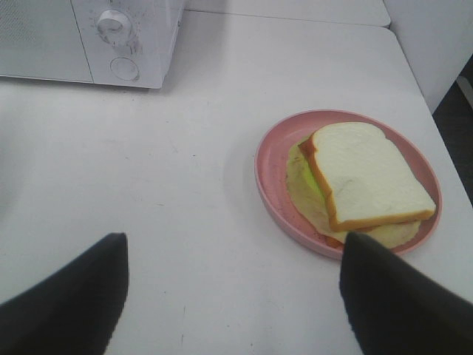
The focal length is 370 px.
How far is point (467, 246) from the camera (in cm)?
40.8
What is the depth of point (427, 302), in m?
0.078
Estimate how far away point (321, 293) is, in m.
0.361
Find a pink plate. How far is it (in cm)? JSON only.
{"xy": [298, 126], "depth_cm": 47.9}
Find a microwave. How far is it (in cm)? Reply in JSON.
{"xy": [111, 42], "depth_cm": 43.9}
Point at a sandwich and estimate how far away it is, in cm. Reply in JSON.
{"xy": [350, 180], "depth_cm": 38.7}
